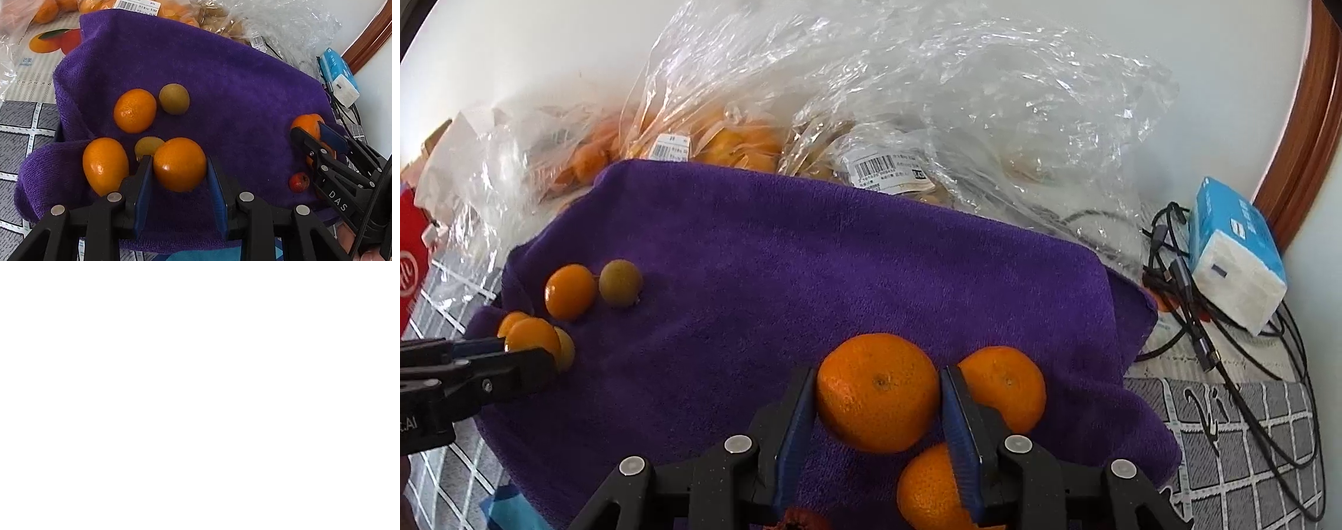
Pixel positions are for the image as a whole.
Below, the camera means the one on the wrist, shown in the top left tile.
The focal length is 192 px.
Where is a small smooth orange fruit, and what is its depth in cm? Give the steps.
Position in the image: (180, 164)
Endpoints: (180, 137), (180, 192)
Apparent size = 192 - 137 = 55 px
Actual size ~ 3.2 cm
Distance from the camera = focal length * actual size / apparent size = 192 * 3.2 / 55 = 11.2 cm
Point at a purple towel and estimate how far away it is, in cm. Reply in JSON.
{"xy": [214, 83], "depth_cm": 20.9}
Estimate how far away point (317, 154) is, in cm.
13.8
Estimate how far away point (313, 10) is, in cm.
23.0
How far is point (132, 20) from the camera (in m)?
0.18
